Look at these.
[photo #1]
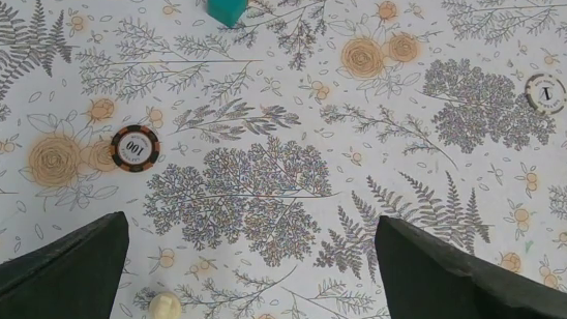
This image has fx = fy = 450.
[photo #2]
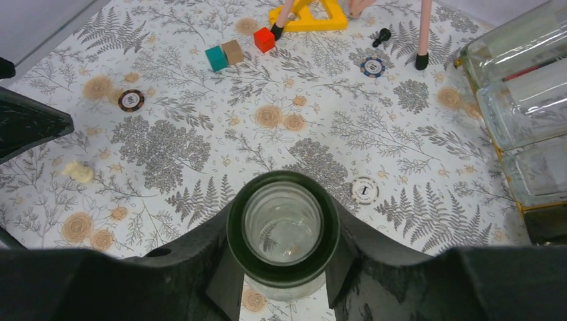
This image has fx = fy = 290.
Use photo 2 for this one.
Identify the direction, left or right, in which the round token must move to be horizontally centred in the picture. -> right
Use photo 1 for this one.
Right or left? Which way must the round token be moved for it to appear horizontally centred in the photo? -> left
